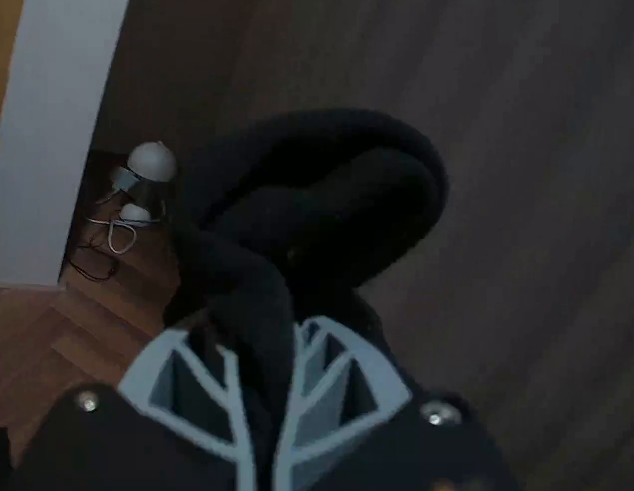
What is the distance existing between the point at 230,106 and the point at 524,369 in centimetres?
153.5

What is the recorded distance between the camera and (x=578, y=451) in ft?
2.637

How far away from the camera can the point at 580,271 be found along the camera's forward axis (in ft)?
2.786

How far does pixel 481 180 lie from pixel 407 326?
0.370 m

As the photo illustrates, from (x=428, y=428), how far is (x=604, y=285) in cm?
86.2

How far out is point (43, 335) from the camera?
113.6cm

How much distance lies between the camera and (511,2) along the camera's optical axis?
94.2 cm

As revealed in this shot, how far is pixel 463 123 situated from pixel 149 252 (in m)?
1.086

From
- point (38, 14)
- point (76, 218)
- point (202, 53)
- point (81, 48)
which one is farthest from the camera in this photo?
point (202, 53)

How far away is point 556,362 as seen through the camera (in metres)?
0.866

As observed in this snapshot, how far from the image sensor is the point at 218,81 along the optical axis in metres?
2.029

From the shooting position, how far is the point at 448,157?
41.81 inches

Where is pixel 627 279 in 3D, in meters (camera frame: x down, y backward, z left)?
(0.061, -0.775, -0.495)

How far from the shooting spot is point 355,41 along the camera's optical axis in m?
1.345

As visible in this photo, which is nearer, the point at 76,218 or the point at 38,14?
the point at 38,14

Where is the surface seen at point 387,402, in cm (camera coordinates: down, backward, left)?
(2.5, -8.1, -1.1)

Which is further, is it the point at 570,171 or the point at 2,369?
the point at 2,369

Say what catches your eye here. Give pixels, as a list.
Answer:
- black garment (322, 192)
